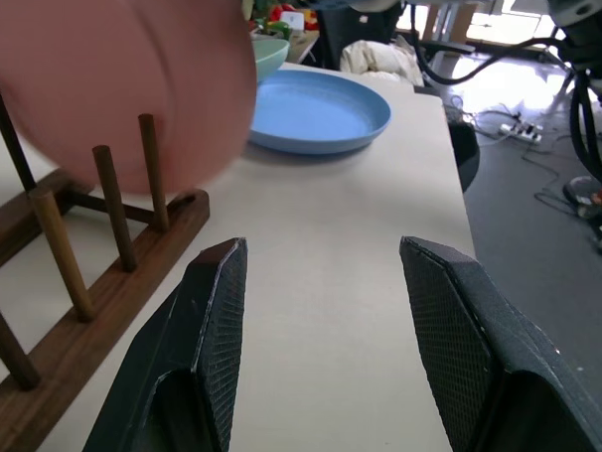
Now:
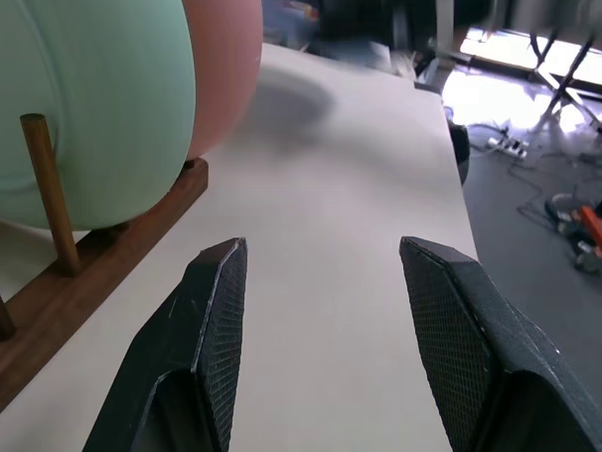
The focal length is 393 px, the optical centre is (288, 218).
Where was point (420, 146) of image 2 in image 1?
[420, 154]
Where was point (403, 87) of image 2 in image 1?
[404, 92]
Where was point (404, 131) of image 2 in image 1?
[404, 139]
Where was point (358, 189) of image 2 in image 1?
[358, 205]
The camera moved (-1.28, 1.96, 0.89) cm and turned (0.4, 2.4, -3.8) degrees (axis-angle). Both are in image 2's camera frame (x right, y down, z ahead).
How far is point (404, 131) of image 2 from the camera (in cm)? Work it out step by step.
In image 1: (404, 139)
Lens distortion: small
Without the rotation = (404, 139) rotated by (-0.4, -2.4, 3.8) degrees = (391, 150)
Parallax in y = 150 - 131 = 19 px
Pixels from centre = 150 - 218 = -68 px
Depth = (focal length · move down - pixels from centre · move ahead) / parallax = (393 · 1.96 - (-68) · 0.89) / 19 = (770.28 - (-60.52)) / 19 = 830.8 / 19 = 43.7 cm
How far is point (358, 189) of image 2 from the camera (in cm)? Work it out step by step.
In image 1: (358, 205)
Lens distortion: small
Without the rotation = (358, 205) rotated by (-0.4, -2.4, 3.8) degrees = (342, 212)
Parallax in y = 212 - 189 = 23 px
Pixels from centre = 212 - 218 = -6 px
Depth = (focal length · move down - pixels from centre · move ahead) / parallax = (393 · 1.96 - (-6) · 0.89) / 23 = (770.28 - (-5.34)) / 23 = 775.62 / 23 = 33.7 cm
